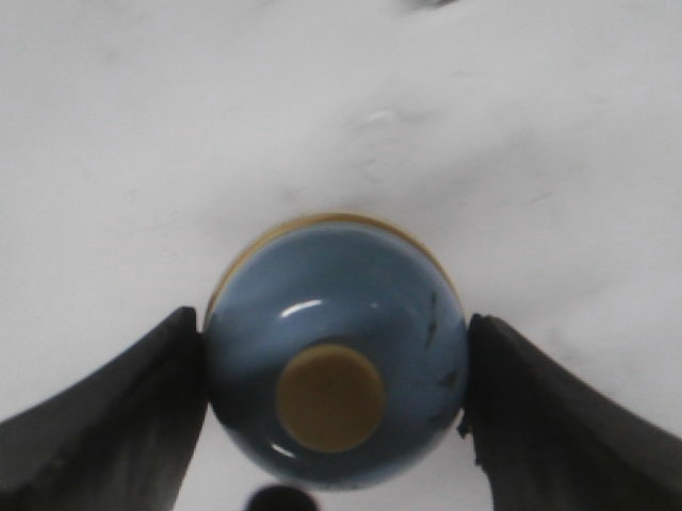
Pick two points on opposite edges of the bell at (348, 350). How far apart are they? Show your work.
True size ≈ 5.4 cm
Opposite edges: (205, 357), (466, 345)
Apparent size = sqrt((466 - 205)^2 + (357 - 345)^2) = 261 px
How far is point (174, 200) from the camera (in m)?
0.191
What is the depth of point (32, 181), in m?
0.192
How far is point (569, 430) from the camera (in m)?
0.078
